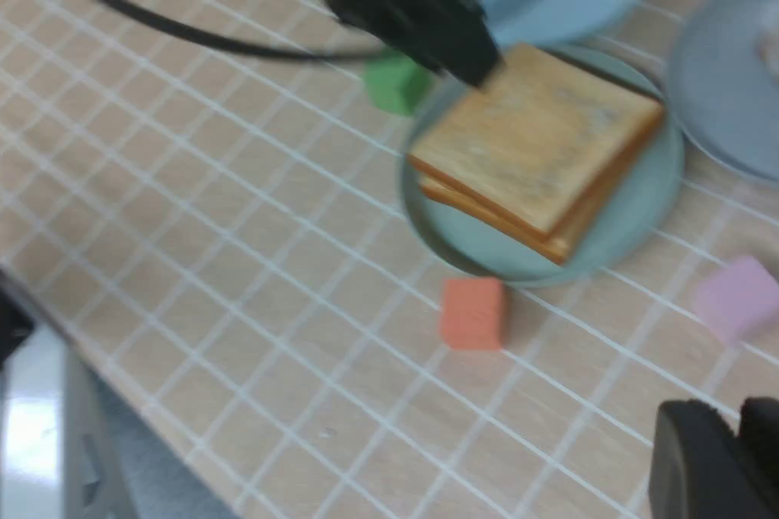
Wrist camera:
In this wrist-camera shot, is the green cube near [397, 78] to the right or the left of the pink cube near [739, 297]? Return JSON. -> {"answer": "left"}
Would a finger opening of 6 cm be too small for the orange-red cube near [471, 320]? Return JSON. -> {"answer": false}
The pink cube near [739, 297] doesn't move. Which direction in the frame, up or down, does the green cube near [397, 78] have to travel to reach it? Return JSON. -> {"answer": "down"}
Answer up or down. In the frame, which way is the green cube near [397, 78] from the orange-red cube near [471, 320]? Return JSON. -> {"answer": "up"}
